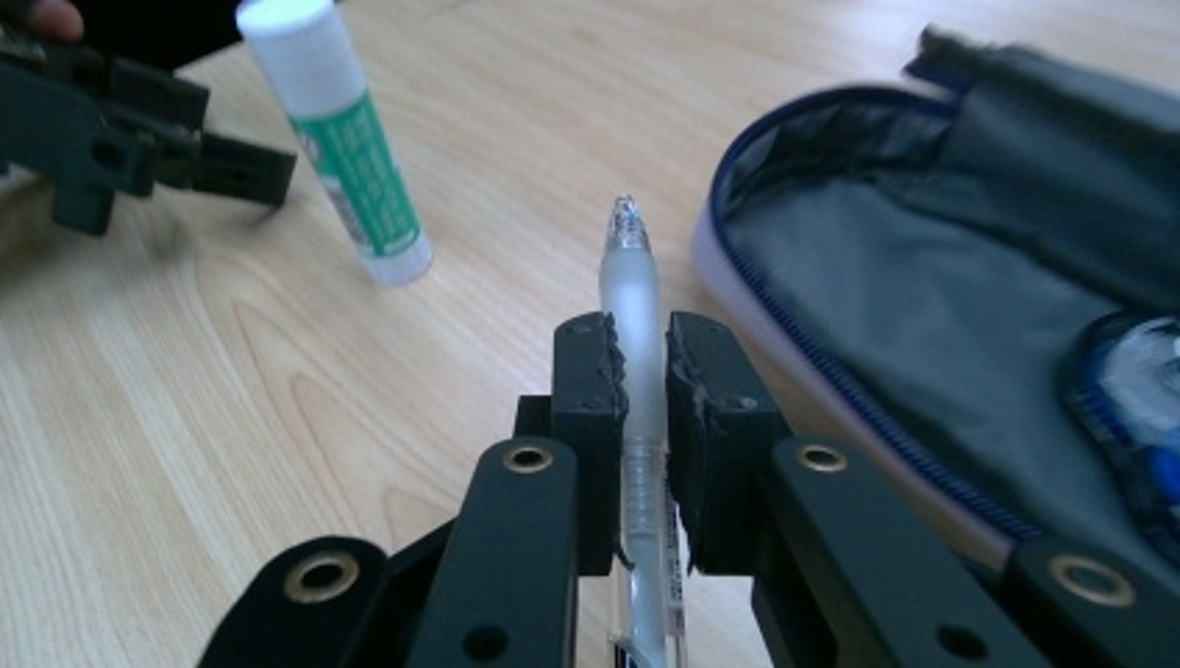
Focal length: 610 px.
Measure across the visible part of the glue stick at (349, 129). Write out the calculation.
Real span ≈ 2.5 cm
Edge pixels: (304, 153), (378, 114)
Span in pixels = √((378 − 304)² + (153 − 114)²) = 84 px
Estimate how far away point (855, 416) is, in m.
0.139
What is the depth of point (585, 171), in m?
0.257
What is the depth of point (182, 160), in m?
0.211
